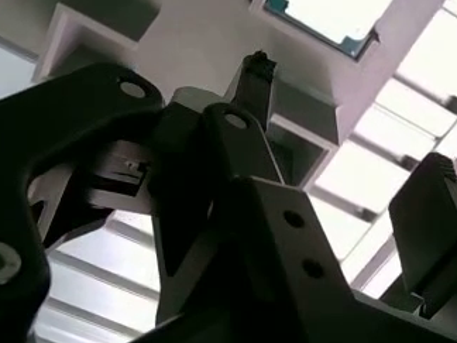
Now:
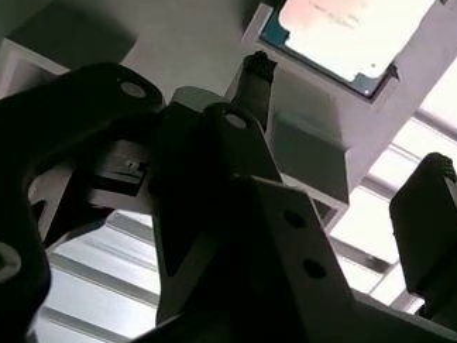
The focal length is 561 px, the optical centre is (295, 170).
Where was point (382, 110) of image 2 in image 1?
[367, 71]
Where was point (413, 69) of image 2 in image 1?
[392, 36]
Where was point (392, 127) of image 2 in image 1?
[375, 87]
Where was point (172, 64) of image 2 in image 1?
[189, 31]
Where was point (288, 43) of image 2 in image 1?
[287, 10]
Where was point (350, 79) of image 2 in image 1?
[339, 42]
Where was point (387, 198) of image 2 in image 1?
[372, 152]
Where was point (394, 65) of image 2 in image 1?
[375, 31]
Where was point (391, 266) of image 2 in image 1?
[378, 215]
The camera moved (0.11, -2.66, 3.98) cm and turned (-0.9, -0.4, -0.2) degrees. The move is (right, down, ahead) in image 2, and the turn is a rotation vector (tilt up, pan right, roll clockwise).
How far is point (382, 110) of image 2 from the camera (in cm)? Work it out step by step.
Same point in image 1: (367, 71)
Lens distortion: small
Corrected for the turn = (367, 71) rotated by (0.9, 0.4, 0.2) degrees = (372, 62)
Parallax in y = 62 - 110 = -48 px
Pixels from centre = 62 - 170 = -108 px
Depth = (focal length * move down - pixels from centre * move ahead) / parallax = (561 * (-2.66) - (-108) * 3.98) / (-48) = (-1492.26 - (-429.84)) / (-48) = -1062.42 / (-48) = 22.1 cm
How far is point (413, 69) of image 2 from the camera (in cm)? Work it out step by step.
Same point in image 1: (392, 36)
Lens distortion: small
Corrected for the turn = (392, 36) rotated by (0.9, 0.4, 0.2) degrees = (397, 27)
Parallax in y = 27 - 69 = -42 px
Pixels from centre = 27 - 170 = -143 px
Depth = (focal length * move down - pixels from centre * move ahead) / parallax = (561 * (-2.66) - (-143) * 3.98) / (-42) = (-1492.26 - (-569.14)) / (-42) = -923.12 / (-42) = 22.0 cm
